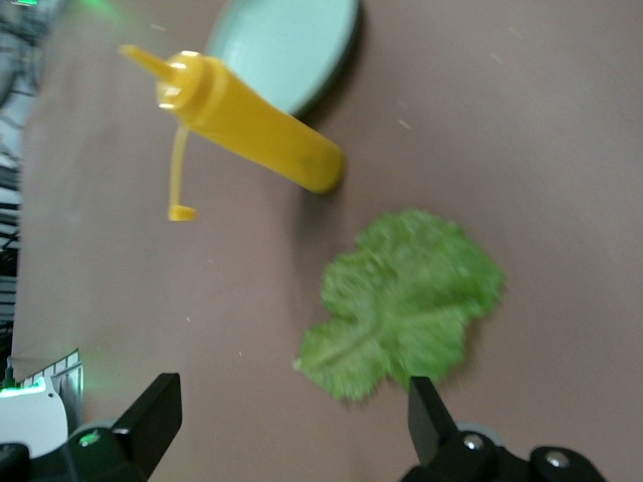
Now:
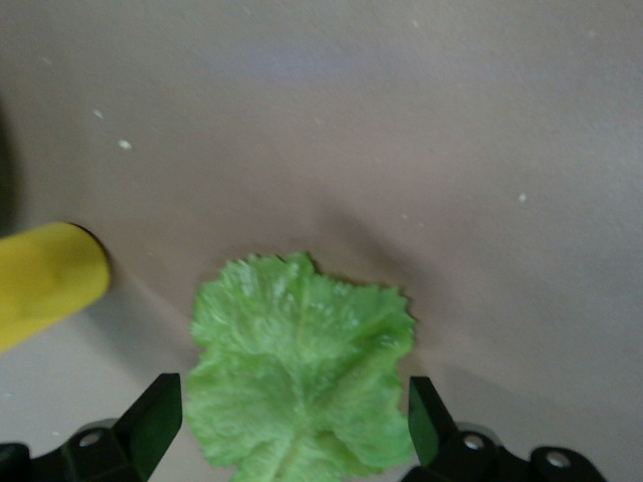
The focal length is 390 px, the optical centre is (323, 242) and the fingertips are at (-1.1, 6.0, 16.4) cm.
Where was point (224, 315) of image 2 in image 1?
[389, 232]
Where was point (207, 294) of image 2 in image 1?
[385, 218]
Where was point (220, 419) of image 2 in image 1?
[344, 282]
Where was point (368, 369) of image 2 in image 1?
[448, 310]
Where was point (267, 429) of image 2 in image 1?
[364, 306]
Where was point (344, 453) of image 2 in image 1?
[393, 363]
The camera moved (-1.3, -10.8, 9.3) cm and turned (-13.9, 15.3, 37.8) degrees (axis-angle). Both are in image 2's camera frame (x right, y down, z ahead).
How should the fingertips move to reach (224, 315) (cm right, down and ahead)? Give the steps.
Match in image 1: (389, 232)
Lens distortion: small
With the camera's turn undone = (389, 232) rotated by (13.9, -15.3, -37.8) degrees = (240, 135)
Disparity in y = 135 - 315 = -180 px
Pixels from centre = 135 - 242 = -107 px
Depth = (focal length × move down - pixels from centre × move ahead) / disparity = (390 × (-10.8) - (-107) × 9.3) / (-180) = (-4212 - (-995.1)) / (-180) = -3216.9 / (-180) = 17.9 cm
Right of the camera = (x - centre x) × depth / focal length = (224 - 323) × 17.9 / 390 = -4.5 cm
Down from the camera = (y - centre y) × depth / focal length = (315 - 242) × 17.9 / 390 = 3.4 cm
Offset = (right, down, depth) - fingertips = (-4.5, 3.4, 17.9) - (-1.1, 6.0, 16.4) = (-3.4, -2.6, 1.5) cm
If I closed now, would that point be between the fingertips? no
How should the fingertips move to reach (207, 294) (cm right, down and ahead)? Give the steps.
Match in image 1: (385, 218)
Lens distortion: small
With the camera's turn undone = (385, 218) rotated by (13.9, -15.3, -37.8) degrees = (227, 125)
Disparity in y = 125 - 294 = -169 px
Pixels from centre = 125 - 242 = -117 px
Depth = (focal length × move down - pixels from centre × move ahead) / disparity = (390 × (-10.8) - (-117) × 9.3) / (-169) = (-4212 - (-1088.1)) / (-169) = -3123.9 / (-169) = 18.5 cm
Right of the camera = (x - centre x) × depth / focal length = (207 - 323) × 18.5 / 390 = -5.5 cm
Down from the camera = (y - centre y) × depth / focal length = (294 - 242) × 18.5 / 390 = 2.5 cm
Offset = (right, down, depth) - fingertips = (-5.5, 2.5, 18.5) - (-1.1, 6.0, 16.4) = (-4.4, -3.5, 2.1) cm
If I closed now, would that point be between the fingertips? no
